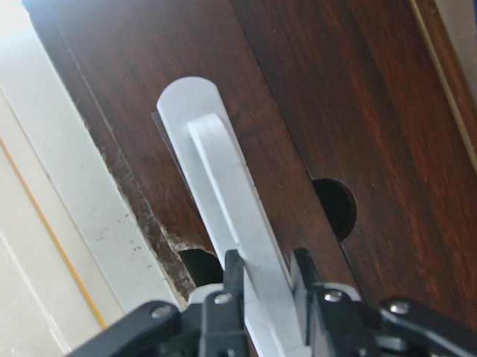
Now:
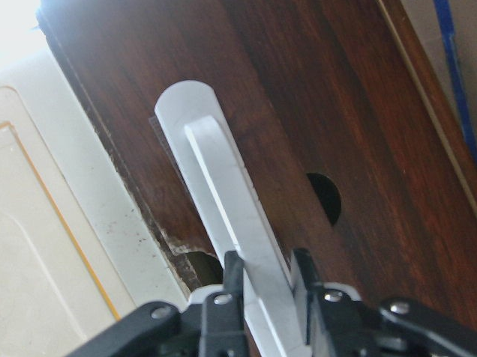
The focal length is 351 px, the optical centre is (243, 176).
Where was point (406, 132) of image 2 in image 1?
[430, 136]
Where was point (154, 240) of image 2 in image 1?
[149, 249]
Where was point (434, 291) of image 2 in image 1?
[450, 308]
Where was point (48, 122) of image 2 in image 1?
[31, 113]
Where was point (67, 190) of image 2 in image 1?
[52, 191]
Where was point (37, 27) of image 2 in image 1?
[19, 2]
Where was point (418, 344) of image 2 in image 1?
on the gripper
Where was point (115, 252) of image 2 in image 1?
[106, 262]
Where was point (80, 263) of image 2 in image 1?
[66, 273]
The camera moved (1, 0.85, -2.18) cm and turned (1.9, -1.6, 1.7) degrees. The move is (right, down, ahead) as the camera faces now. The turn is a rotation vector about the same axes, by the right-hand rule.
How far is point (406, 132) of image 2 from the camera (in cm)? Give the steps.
In image 1: (430, 136)
Lens distortion: small
Without the rotation = (430, 136) rotated by (-1.9, 1.6, -1.7) degrees = (441, 141)
Disparity in x = 441 - 406 = 35 px
Pixels from centre = 441 - 243 = 198 px
Depth = (focal length * move right - pixels from centre * move ahead) / disparity = (351 * 1 - 198 * (-2.18)) / 35 = (351 - (-431.64)) / 35 = 782.64 / 35 = 22.4 cm
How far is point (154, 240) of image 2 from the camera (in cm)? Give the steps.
In image 1: (149, 249)
Lens distortion: small
Without the rotation = (149, 249) rotated by (-1.9, 1.6, -1.7) degrees = (161, 263)
Disparity in y = 263 - 240 = 23 px
Pixels from centre = 263 - 176 = 87 px
Depth = (focal length * move down - pixels from centre * move ahead) / disparity = (351 * 0.85 - 87 * (-2.18)) / 23 = (298.35 - (-189.66)) / 23 = 488.01 / 23 = 21.2 cm
